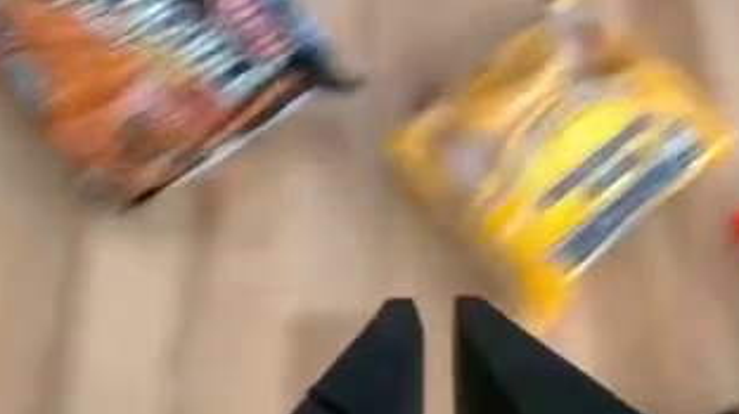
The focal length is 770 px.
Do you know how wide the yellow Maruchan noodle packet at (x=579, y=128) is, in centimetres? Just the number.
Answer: 9.6
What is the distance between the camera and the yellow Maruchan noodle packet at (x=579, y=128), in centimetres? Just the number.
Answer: 34.6
